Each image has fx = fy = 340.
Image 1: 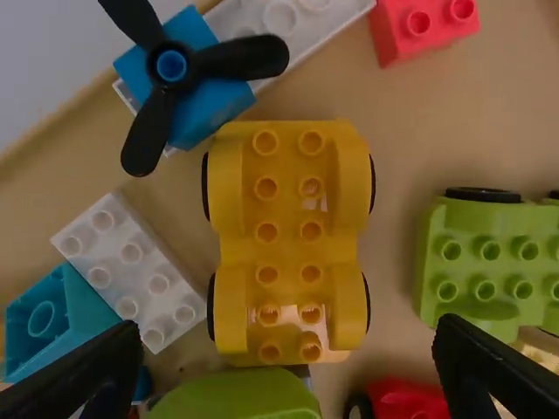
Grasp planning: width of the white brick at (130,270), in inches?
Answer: 1.3
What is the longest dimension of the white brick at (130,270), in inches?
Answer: 2.6
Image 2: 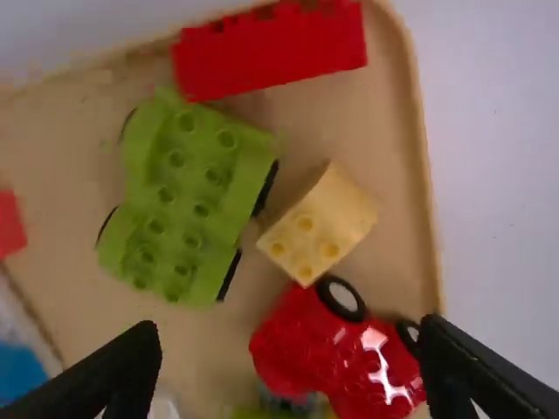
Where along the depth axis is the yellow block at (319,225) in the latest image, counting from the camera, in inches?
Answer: 5.6
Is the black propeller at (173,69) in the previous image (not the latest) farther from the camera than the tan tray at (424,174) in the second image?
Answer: no
